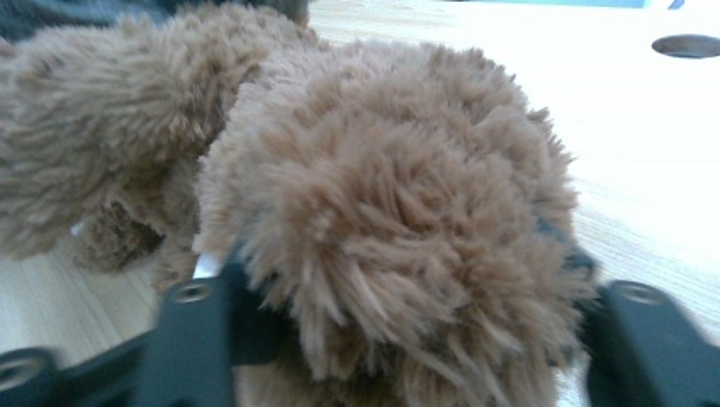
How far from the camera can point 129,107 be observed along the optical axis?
5.12 inches

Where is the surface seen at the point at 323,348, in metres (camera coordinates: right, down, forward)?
(-0.006, 0.026, 0.065)

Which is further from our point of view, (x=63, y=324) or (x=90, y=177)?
(x=63, y=324)

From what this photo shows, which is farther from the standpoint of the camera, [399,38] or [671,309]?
[399,38]

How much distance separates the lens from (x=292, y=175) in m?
0.07

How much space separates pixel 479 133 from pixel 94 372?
0.265 feet

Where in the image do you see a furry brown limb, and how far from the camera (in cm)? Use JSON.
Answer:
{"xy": [391, 229], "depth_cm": 6.7}

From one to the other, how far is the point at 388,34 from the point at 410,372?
0.44m

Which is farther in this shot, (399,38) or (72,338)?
(399,38)

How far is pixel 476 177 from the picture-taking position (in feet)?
0.23

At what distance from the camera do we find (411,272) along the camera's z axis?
0.06 m

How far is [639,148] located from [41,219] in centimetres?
29.6

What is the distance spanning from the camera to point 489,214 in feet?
0.22

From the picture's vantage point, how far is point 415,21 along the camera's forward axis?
461 millimetres

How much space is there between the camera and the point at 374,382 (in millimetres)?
67

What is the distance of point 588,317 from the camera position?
0.07 metres

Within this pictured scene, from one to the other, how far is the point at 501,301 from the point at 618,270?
136 mm

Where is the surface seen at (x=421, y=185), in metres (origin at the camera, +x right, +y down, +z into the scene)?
(0.012, -0.003, 0.070)
